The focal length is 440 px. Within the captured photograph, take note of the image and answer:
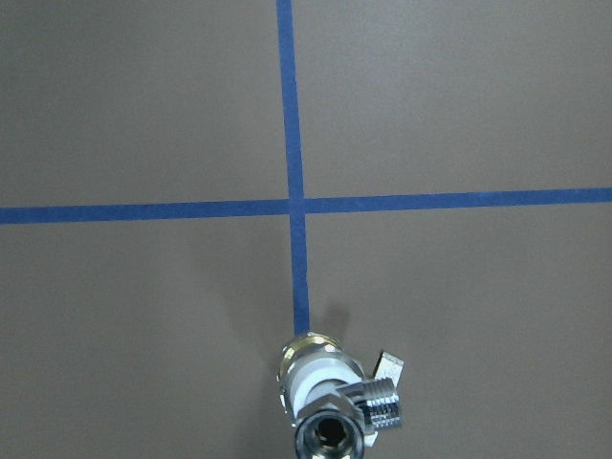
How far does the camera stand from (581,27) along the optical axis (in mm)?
307

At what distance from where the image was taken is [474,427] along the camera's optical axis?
0.928 ft

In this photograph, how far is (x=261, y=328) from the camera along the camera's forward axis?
0.908ft

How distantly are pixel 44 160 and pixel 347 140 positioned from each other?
19.1 centimetres

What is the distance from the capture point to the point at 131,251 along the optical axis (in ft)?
0.898

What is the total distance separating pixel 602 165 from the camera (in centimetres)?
30.1

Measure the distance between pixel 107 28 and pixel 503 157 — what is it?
27.2cm

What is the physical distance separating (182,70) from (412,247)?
0.616 ft

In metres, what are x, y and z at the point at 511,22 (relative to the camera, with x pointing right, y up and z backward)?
(0.141, 0.142, -0.303)

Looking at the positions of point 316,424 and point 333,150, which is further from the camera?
point 333,150

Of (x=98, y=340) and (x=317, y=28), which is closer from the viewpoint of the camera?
(x=98, y=340)

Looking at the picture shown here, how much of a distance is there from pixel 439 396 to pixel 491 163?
0.513ft

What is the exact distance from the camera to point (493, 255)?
0.291 meters

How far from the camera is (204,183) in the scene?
0.918 feet

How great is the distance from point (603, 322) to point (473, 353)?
0.304 feet

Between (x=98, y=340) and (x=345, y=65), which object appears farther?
(x=345, y=65)

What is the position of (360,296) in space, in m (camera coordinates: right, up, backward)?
(0.035, -0.044, -0.283)

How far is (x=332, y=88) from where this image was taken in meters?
0.290

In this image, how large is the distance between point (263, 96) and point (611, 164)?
242 mm

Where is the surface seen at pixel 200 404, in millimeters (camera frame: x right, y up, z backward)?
(-65, -109, -271)

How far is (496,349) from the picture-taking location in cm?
28.7
